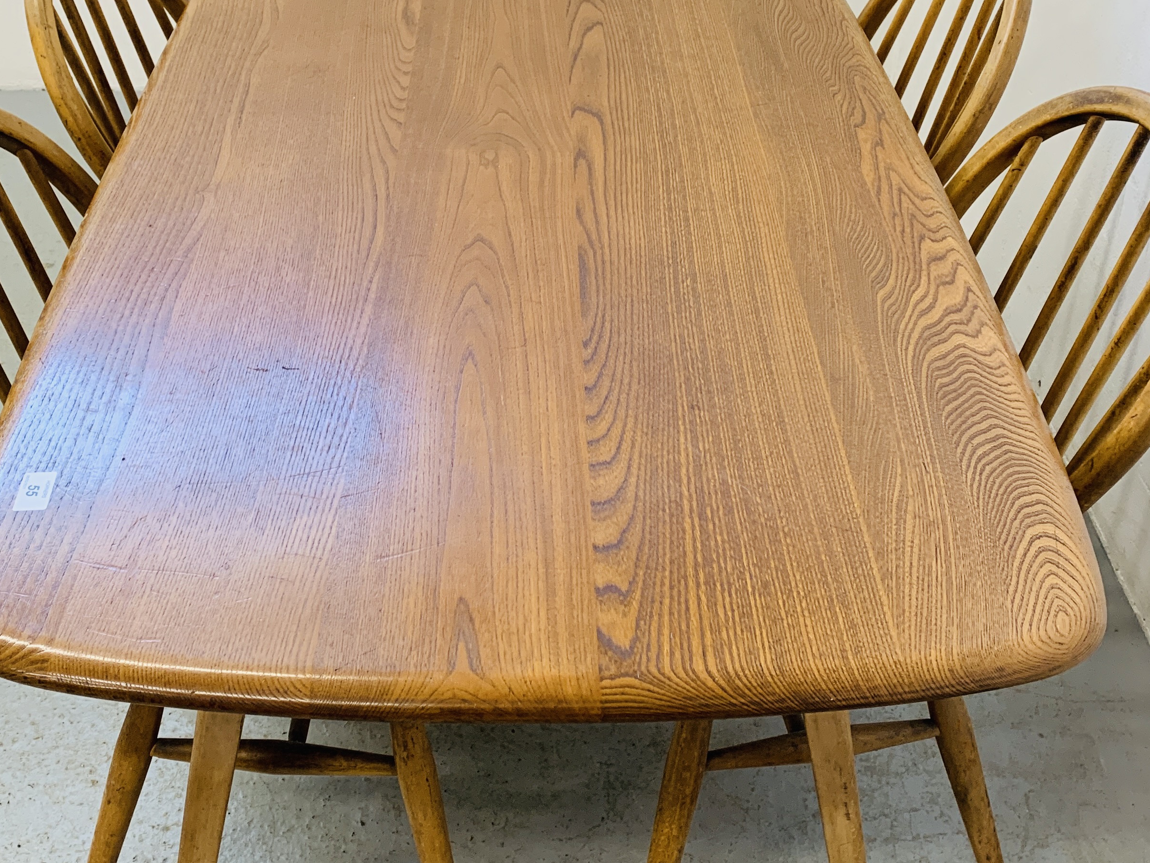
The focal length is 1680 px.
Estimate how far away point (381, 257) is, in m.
1.37
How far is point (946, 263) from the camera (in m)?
1.37
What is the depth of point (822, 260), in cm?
137.1
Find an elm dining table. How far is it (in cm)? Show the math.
Pixel: (514, 362)
Edges: (2, 429), (987, 294)
Apparent span = √((987 - 2)² + (429 - 294)²) = 994 px
Real span ≈ 74.8 cm
Depth = focal length · real span / apparent span = 1680 · 74.8 / 994 = 126.4 cm
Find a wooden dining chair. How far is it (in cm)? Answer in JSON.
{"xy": [1092, 435], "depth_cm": 138.7}
